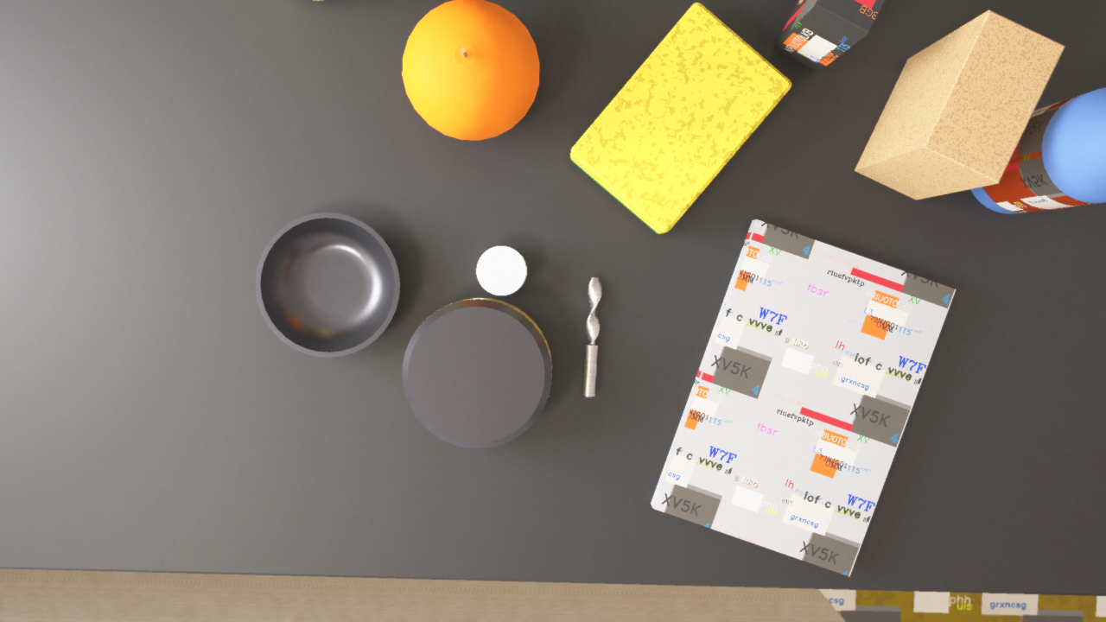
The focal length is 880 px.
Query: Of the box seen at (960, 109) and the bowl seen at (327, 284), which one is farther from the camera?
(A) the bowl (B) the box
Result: A
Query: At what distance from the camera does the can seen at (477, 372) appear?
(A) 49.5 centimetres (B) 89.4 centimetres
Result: A
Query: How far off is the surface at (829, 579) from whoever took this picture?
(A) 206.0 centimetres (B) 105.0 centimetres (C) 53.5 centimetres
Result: C
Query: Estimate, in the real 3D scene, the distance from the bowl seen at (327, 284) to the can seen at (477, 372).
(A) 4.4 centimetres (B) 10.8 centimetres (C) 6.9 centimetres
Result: B
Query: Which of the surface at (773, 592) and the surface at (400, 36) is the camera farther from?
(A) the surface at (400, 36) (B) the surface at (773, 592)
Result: B
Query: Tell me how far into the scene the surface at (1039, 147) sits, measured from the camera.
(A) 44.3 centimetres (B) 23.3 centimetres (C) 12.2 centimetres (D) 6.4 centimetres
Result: A
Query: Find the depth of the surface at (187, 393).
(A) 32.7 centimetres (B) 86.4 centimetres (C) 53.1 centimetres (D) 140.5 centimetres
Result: C
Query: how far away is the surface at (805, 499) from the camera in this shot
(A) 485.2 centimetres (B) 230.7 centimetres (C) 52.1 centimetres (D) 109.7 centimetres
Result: C
